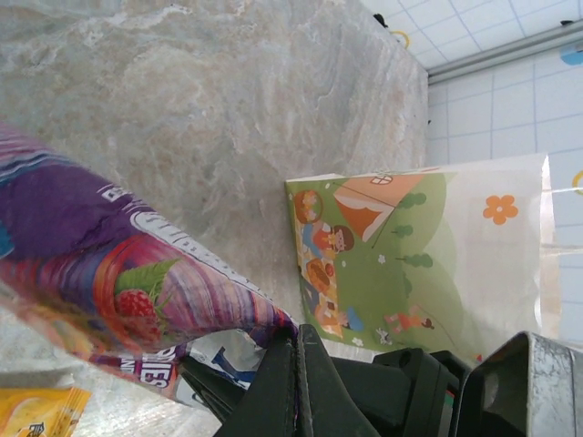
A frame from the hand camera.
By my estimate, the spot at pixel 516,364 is 9.0 cm from the camera.
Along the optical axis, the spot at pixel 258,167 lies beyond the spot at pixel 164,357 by 28.1 cm.
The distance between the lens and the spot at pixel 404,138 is 70.6 cm.
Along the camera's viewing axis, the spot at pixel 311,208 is 41.6 cm out.
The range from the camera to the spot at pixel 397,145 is 68.4 cm.
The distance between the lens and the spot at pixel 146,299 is 9.5 cm.
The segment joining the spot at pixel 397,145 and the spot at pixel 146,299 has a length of 65.9 cm.
